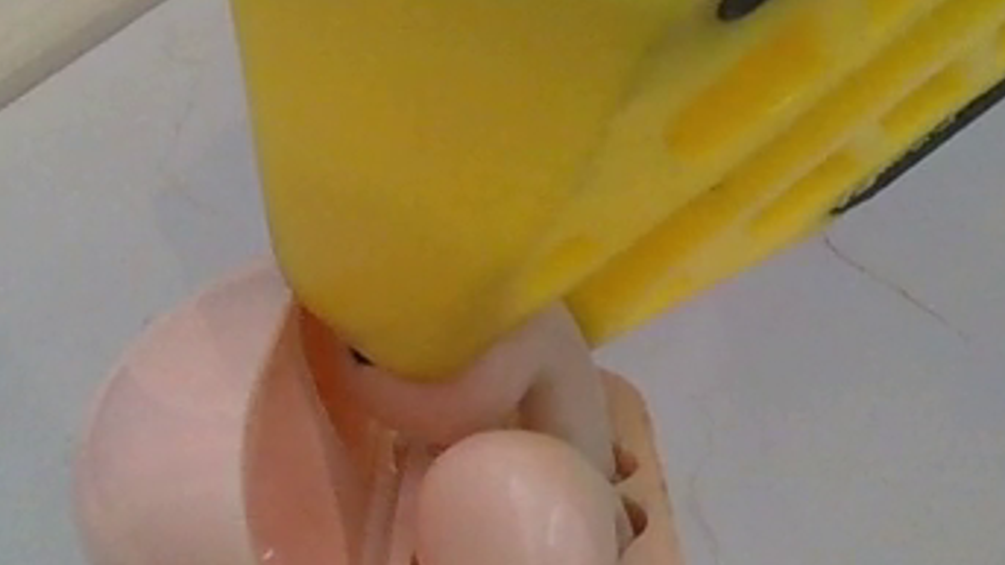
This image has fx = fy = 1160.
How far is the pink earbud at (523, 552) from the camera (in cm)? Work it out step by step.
Physical size ≈ 1.2 cm
Endpoints: (417, 547), (616, 558)
Size in the image = √((616 - 417)² + (558 - 547)²) = 199 px
Depth = focal length × physical size / size in the image = 1160 × 1.2 / 199 = 7.0 cm
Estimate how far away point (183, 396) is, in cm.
6.5
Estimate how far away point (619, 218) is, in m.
0.064
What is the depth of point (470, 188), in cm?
6.2
